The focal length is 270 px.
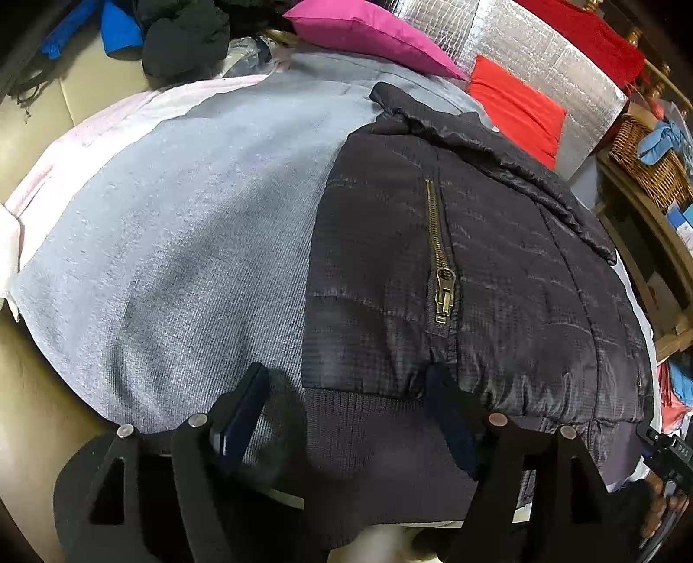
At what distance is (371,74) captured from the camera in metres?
0.42

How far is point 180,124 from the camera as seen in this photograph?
20.6 centimetres

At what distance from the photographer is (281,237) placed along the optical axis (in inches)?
5.69

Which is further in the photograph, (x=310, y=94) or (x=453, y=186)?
(x=310, y=94)

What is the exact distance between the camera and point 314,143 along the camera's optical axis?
0.673 ft

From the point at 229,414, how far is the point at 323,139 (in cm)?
23.1

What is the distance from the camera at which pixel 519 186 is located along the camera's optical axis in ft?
0.89

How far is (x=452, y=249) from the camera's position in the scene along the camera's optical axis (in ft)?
0.52

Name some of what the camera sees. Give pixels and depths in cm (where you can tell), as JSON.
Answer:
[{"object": "brass pocket zipper", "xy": [441, 264], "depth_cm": 14.7}, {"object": "wicker basket", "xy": [656, 179]}, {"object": "beige sofa", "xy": [39, 113]}, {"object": "black quilted puffer jacket", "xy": [497, 269], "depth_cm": 16.5}, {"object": "silver foil mat", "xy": [545, 52]}, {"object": "magenta cushion", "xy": [372, 30]}]

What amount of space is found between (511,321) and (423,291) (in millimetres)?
64

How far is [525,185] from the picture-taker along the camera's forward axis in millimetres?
272

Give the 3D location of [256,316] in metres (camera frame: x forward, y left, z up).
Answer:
(0.122, 0.043, -0.010)

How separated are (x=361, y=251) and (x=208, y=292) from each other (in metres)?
0.08

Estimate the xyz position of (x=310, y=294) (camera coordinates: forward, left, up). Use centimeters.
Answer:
(11.9, 1.6, 0.1)

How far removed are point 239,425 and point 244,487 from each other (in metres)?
0.04

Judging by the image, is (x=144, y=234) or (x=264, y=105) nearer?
(x=144, y=234)

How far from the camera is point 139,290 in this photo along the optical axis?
10.8 centimetres
